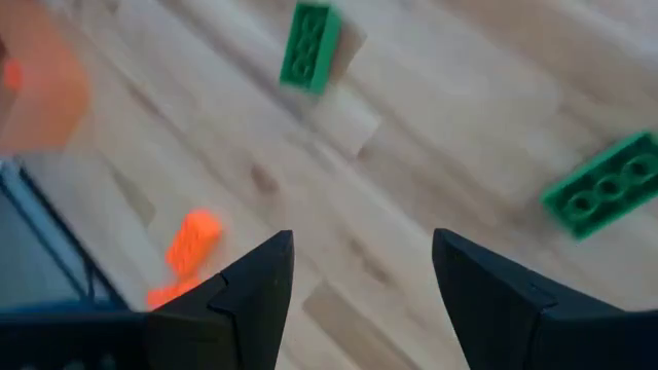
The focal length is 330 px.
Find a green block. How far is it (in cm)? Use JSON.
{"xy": [605, 185], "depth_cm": 19.1}
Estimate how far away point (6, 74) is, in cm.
41.7
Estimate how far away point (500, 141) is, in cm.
22.6
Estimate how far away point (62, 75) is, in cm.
36.3
